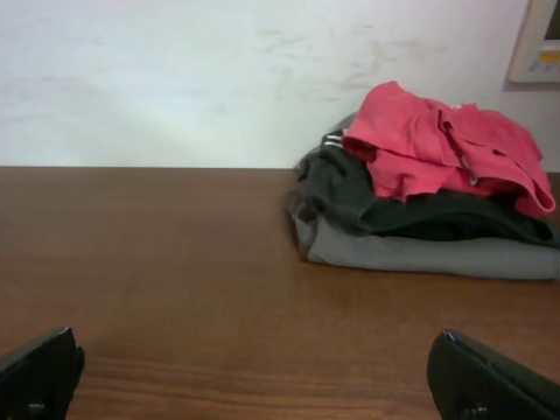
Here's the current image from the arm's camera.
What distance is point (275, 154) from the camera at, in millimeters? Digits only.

621

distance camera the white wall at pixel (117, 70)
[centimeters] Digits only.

55.1

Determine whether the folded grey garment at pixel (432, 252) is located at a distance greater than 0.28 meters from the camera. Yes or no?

Yes.

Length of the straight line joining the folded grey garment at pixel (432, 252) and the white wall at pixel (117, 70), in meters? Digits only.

0.497

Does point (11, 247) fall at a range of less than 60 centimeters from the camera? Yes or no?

Yes.

